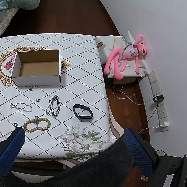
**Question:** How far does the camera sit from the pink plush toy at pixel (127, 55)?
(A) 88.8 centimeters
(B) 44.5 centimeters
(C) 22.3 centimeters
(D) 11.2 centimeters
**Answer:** A

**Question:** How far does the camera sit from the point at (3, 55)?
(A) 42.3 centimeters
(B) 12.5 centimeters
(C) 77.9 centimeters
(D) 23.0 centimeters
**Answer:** A

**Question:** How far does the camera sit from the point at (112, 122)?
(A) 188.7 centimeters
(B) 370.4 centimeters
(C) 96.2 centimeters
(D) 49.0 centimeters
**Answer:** D

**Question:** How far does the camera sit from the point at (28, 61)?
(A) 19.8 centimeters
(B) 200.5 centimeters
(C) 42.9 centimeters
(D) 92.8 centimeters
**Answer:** C

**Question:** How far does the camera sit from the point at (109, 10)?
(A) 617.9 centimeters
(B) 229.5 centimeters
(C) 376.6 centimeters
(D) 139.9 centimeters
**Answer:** D

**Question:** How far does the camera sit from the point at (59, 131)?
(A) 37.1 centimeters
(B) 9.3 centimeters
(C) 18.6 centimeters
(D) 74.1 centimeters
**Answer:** A

